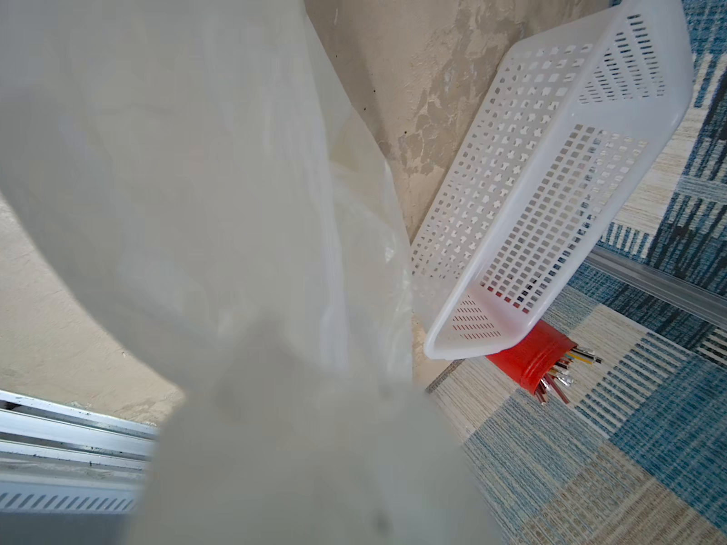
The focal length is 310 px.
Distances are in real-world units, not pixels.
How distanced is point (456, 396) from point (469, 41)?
67.5 centimetres

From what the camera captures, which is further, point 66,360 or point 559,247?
point 559,247

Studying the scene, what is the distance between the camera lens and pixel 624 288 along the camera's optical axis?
2.464 feet

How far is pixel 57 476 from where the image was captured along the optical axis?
0.871 feet

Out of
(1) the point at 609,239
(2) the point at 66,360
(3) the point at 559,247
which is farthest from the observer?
(1) the point at 609,239

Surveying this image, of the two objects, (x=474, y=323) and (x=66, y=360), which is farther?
(x=474, y=323)

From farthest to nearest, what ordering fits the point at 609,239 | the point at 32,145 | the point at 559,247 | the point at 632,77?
the point at 609,239
the point at 559,247
the point at 632,77
the point at 32,145

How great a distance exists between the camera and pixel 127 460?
0.310 m

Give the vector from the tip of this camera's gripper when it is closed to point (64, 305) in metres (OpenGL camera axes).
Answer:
(-0.217, 0.024, -0.109)

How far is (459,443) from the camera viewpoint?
0.719 metres

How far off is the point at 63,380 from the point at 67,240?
12.9 centimetres

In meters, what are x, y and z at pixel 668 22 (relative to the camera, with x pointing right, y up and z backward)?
(0.263, 0.206, -0.304)

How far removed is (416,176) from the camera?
0.362m

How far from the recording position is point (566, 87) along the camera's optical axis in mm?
269

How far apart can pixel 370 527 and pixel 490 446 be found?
24.91 inches

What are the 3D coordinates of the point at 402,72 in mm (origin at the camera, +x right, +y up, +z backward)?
(33, 174, -285)

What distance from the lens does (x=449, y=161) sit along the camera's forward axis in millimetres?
381

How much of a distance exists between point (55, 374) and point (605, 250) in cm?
97.4

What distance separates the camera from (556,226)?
493 mm

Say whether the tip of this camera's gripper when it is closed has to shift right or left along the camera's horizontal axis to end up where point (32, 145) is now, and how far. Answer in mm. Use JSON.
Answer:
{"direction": "left", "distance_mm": 188}

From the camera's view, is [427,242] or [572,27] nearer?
[572,27]

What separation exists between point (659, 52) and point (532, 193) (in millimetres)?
194

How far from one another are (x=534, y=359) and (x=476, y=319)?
0.101m

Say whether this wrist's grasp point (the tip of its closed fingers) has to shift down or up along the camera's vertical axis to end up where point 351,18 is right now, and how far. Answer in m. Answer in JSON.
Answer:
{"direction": "up", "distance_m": 0.234}

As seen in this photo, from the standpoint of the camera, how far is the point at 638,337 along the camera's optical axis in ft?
2.291

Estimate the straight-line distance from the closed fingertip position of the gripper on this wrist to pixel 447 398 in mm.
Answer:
747

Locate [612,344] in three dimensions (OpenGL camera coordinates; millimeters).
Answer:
(498, -137, -707)
